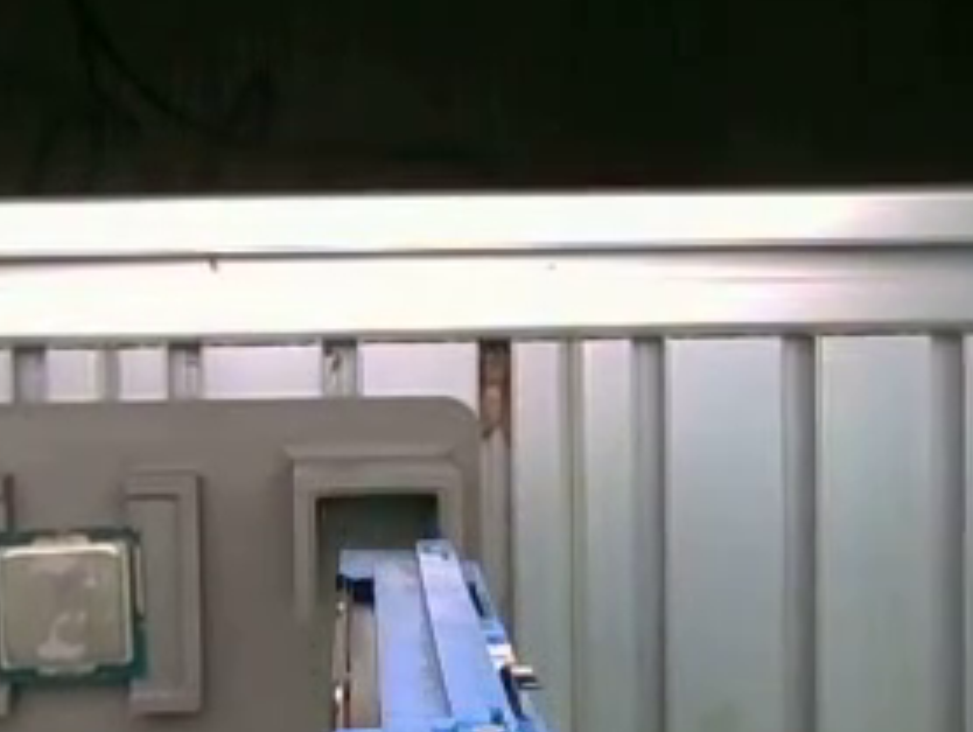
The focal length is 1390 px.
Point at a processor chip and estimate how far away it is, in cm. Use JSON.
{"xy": [64, 586], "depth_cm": 33.6}
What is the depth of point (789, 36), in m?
1.210
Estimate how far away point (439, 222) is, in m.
0.359
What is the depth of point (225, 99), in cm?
119.2
